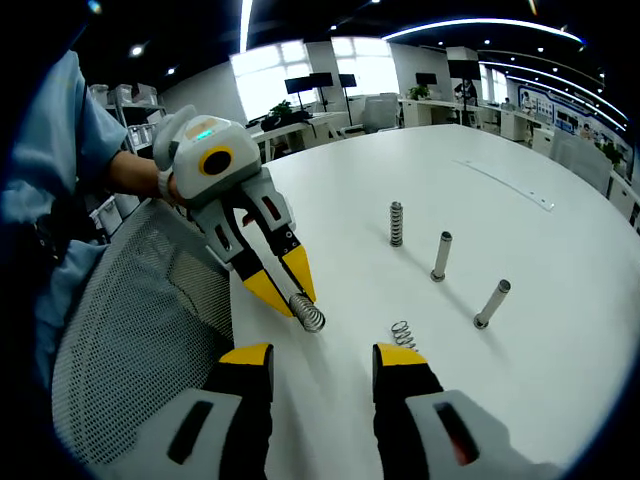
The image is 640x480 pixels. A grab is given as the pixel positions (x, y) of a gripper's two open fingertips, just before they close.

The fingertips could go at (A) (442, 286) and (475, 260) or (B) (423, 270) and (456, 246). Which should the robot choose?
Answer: B

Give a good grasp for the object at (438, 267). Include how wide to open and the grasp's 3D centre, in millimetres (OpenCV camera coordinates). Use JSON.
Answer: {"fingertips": [[432, 266], [451, 251]], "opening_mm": 33, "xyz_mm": [123, 11, 195]}

